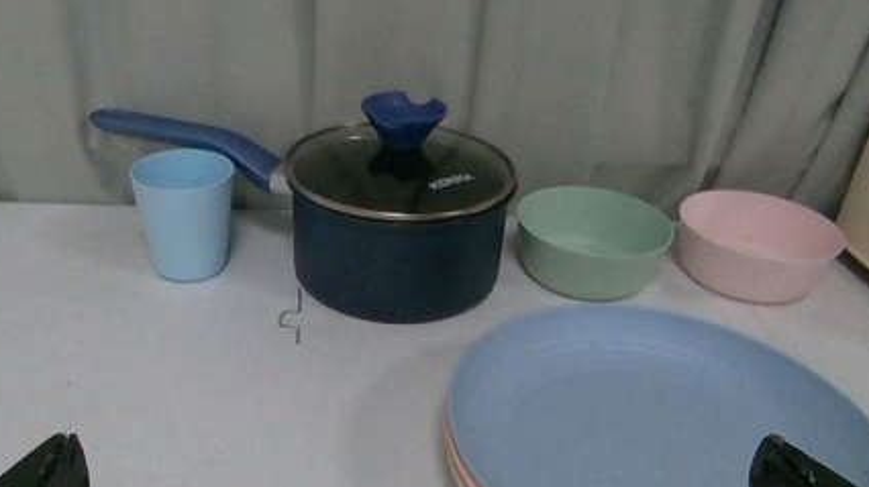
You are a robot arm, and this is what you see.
Prompt: Moving forward 50cm along where it's aimed, does the hand stay short of the blue plate seen at <610, 426>?
Response: No.

Prompt: Measure the sideways offset of the blue plate seen at <610, 426> from the jaws. [centimeters]
Response: right: 15.6

